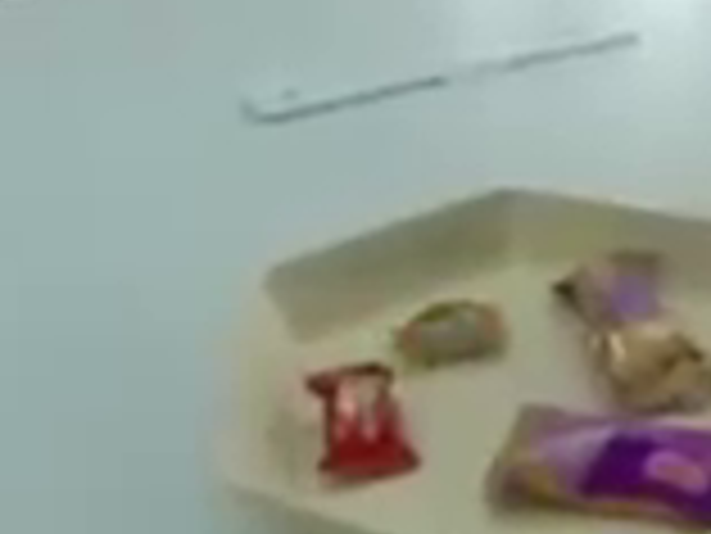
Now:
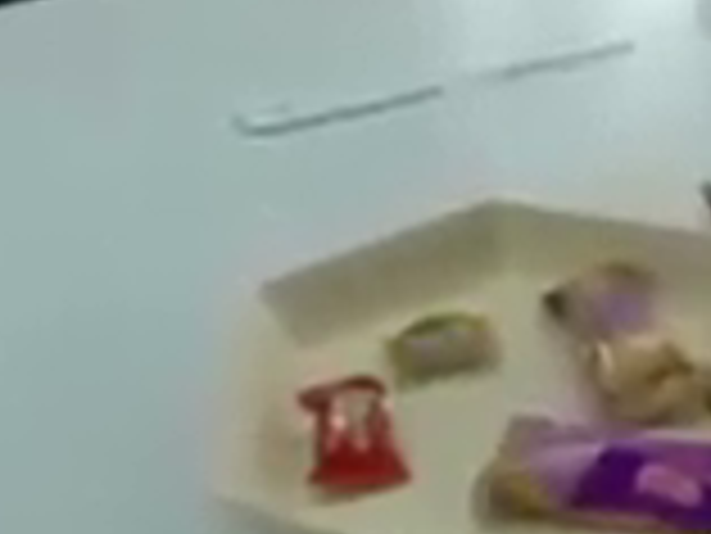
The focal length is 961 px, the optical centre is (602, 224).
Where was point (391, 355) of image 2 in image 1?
[399, 342]
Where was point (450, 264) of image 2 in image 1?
[458, 252]
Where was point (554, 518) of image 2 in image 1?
[565, 506]
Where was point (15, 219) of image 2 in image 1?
[21, 206]
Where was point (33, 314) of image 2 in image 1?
[39, 301]
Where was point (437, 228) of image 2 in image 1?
[445, 216]
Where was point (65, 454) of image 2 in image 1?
[70, 442]
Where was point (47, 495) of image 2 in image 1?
[52, 483]
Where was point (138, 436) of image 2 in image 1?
[143, 424]
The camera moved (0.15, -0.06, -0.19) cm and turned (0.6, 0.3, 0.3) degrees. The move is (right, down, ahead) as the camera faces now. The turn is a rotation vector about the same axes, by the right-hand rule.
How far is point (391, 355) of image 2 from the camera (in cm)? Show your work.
Match in image 1: (399, 342)
Lens distortion: small
Without the rotation = (399, 342) rotated by (-0.6, -0.3, -0.3) degrees = (394, 353)
Shift in x = 394 − 391 = 3 px, too small to triangulate
Depth ≈ 34.0 cm
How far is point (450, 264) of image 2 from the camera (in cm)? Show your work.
Match in image 1: (458, 252)
Lens distortion: small
Without the rotation = (458, 252) rotated by (-0.6, -0.3, -0.3) degrees = (453, 263)
Shift in x = 453 − 450 = 3 px, too small to triangulate
Depth ≈ 38.8 cm
